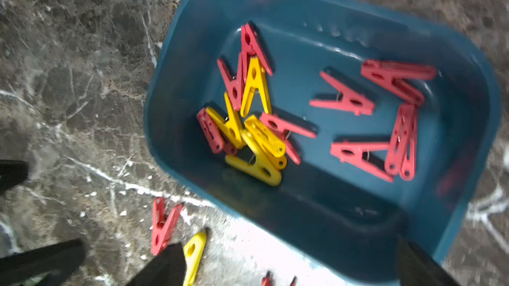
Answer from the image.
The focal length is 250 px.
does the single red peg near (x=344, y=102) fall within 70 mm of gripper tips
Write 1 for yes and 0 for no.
0
